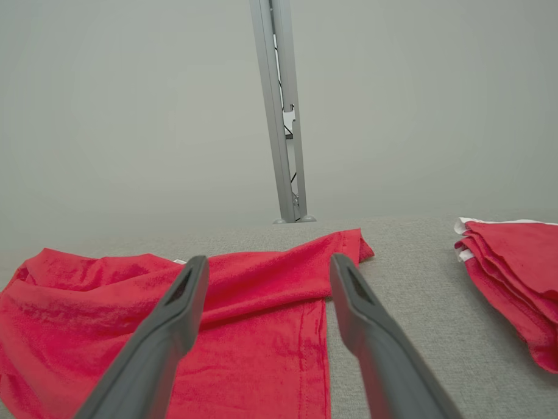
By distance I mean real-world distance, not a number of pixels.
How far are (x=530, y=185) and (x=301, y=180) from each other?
19.41 inches

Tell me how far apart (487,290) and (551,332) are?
0.05 metres

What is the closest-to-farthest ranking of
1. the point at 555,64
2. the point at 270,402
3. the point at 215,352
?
the point at 270,402
the point at 215,352
the point at 555,64

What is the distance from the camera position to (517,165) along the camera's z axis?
0.65 metres

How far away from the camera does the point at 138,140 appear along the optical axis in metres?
0.69

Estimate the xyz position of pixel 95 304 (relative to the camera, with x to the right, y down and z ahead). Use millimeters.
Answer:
(-154, 80, 242)

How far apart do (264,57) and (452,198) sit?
0.51m

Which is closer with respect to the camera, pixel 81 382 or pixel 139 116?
pixel 81 382

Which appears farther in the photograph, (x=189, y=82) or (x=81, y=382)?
(x=189, y=82)

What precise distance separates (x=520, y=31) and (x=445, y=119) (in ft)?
0.62

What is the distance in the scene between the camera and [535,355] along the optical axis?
0.19 metres

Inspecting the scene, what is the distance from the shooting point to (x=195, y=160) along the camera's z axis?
0.70 metres

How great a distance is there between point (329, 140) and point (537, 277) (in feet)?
1.62

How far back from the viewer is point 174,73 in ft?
2.05

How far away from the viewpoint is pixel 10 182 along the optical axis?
2.472ft

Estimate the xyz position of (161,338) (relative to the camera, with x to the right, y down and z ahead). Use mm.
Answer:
(-28, 31, 69)

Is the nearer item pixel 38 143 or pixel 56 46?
pixel 56 46

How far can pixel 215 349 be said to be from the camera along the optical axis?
228mm

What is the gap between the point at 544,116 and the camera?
0.60 m

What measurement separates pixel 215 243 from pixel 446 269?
274 mm

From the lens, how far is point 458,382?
0.19 meters

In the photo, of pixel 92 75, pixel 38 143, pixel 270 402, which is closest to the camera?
pixel 270 402

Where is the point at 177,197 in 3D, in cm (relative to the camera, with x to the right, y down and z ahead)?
(-25.5, -2.8, 74.0)
